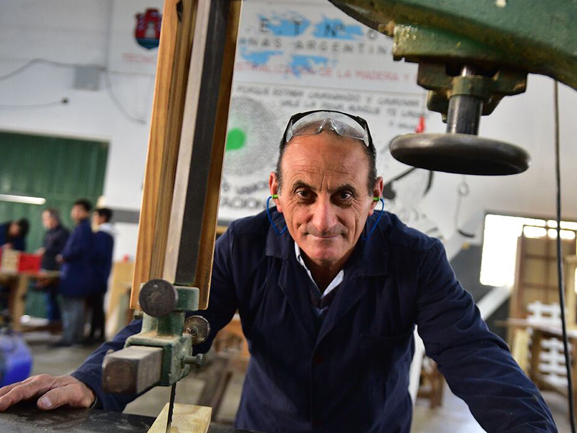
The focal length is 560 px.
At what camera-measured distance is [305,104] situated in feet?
19.4

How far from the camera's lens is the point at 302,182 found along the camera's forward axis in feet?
4.15

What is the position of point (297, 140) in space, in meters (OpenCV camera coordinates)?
(0.02, -0.18, 1.30)

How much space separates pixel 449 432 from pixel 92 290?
143 inches

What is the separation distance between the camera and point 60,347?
18.4 ft

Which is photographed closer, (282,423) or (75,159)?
(282,423)

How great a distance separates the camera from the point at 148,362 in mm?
594

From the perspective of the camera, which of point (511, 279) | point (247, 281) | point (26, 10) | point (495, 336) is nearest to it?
point (495, 336)

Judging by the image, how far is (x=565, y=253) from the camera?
19.5ft

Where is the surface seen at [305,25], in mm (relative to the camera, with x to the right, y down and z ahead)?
(183, -2040, 6001)

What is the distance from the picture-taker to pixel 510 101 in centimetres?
599

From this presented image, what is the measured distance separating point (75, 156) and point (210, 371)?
192 inches

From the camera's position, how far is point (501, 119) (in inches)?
236

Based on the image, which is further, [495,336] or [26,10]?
[26,10]

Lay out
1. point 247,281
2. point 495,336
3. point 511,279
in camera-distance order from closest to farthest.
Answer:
point 495,336 < point 247,281 < point 511,279

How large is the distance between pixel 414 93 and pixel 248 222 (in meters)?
4.63

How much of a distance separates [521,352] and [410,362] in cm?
426

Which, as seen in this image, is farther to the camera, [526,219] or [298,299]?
[526,219]

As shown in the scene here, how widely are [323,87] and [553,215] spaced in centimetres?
284

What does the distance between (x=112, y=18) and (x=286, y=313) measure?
239 inches

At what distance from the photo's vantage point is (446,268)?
1.41 m

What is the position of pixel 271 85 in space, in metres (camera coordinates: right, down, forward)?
(-0.18, -1.38, 5.91)

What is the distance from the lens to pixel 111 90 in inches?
263
